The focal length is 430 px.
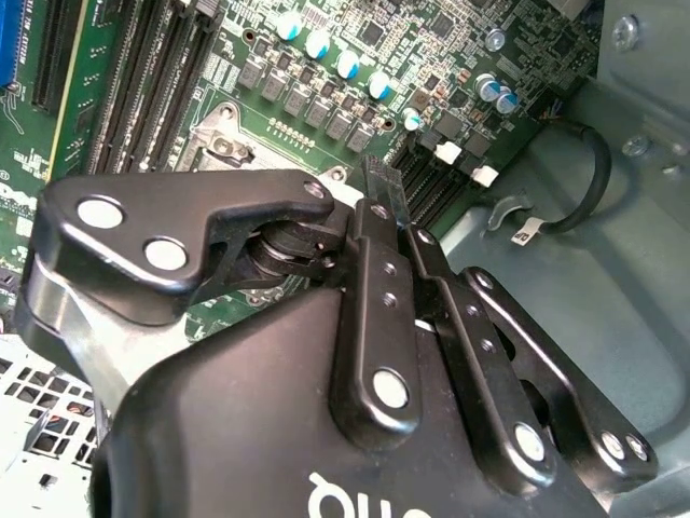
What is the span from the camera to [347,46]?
0.17 meters

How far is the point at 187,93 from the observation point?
0.18 meters

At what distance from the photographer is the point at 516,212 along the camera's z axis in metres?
0.18

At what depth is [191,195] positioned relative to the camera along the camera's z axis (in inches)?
3.42

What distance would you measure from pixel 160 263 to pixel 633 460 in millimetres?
102

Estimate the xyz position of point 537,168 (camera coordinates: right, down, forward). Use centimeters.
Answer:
(8.3, -3.8, 18.1)

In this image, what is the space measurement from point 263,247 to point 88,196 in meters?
0.05

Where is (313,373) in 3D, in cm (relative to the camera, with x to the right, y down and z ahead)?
(-0.5, 1.9, 7.1)

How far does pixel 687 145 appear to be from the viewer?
0.10 meters

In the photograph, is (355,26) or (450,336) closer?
(450,336)

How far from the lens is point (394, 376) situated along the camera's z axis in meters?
0.07

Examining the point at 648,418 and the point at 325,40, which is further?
the point at 325,40

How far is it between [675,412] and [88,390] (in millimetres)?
356

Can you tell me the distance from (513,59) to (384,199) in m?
0.08

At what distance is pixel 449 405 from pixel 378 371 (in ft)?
0.07

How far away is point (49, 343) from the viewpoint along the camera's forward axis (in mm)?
78

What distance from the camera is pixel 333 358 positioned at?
0.08m

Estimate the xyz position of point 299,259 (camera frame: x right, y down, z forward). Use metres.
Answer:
(-0.012, 0.001, 0.119)

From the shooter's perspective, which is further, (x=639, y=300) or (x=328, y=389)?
(x=639, y=300)

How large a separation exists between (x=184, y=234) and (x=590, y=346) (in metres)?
0.12

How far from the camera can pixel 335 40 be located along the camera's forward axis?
168mm

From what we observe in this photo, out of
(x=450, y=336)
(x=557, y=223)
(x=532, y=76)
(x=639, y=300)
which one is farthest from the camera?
(x=532, y=76)

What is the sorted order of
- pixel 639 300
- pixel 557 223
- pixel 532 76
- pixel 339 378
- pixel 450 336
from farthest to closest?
pixel 532 76 > pixel 557 223 > pixel 639 300 > pixel 450 336 > pixel 339 378
